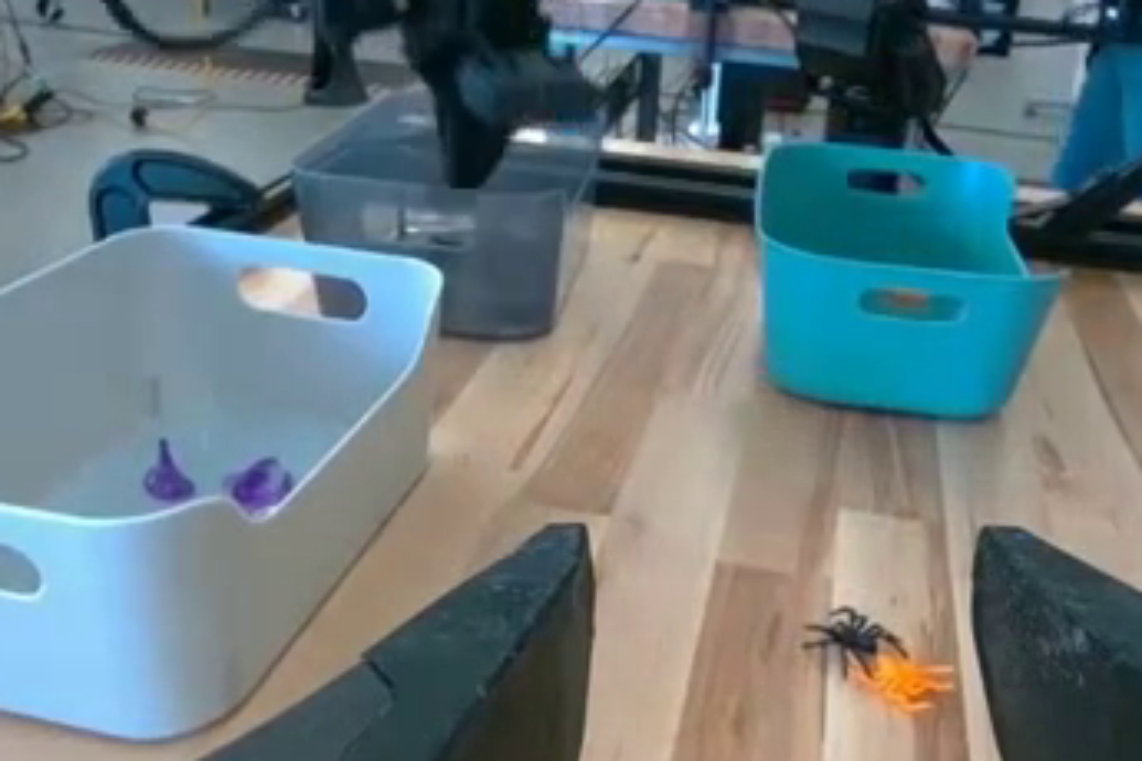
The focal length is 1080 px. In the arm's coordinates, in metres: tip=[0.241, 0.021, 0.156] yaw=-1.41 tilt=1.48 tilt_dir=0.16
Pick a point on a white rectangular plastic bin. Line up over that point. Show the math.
White rectangular plastic bin: pixel (38, 597)
Spot straight below the gripper: below the picture
Gap right in the picture ≈ -0.177 m
Gap up in the picture ≈ 0.138 m
Picture right, in the arm's axes = (cos(yaw), sin(yaw)) = (cos(-1.41), sin(-1.41)) = (0.160, -0.987)
Picture up, in the arm's axes = (-sin(yaw), cos(yaw)) = (0.987, 0.160)
Move = gap right × picture right + gap up × picture up = -0.177 × (0.160, -0.987) + 0.138 × (0.987, 0.160) = (0.108, 0.197) m
Goal = tip + move = (0.241, 0.021) + (0.108, 0.197) = (0.349, 0.218) m
Length of the move = √(0.108² + 0.197²) = 0.225 m
Already lined up (within 0.02 m)? 0.225 ≥ 0.02, so no
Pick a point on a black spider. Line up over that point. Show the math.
Black spider: pixel (845, 633)
Spot straight below the gripper: below the picture
Gap right in the picture ≈ 0.051 m
Gap up in the picture ≈ 0.212 m
Picture right, in the arm's axes = (cos(yaw), sin(yaw)) = (cos(-1.41), sin(-1.41)) = (0.160, -0.987)
Picture up, in the arm's axes = (-sin(yaw), cos(yaw)) = (0.987, 0.160)
Move = gap right × picture right + gap up × picture up = 0.051 × (0.160, -0.987) + 0.212 × (0.987, 0.160) = (0.217, -0.016) m
Goal = tip + move = (0.241, 0.021) + (0.217, -0.016) = (0.458, 0.005) m
Length of the move = √(0.217² + (-0.016)²) = 0.218 m
Already lined up (within 0.02 m)? 0.218 ≥ 0.02, so no
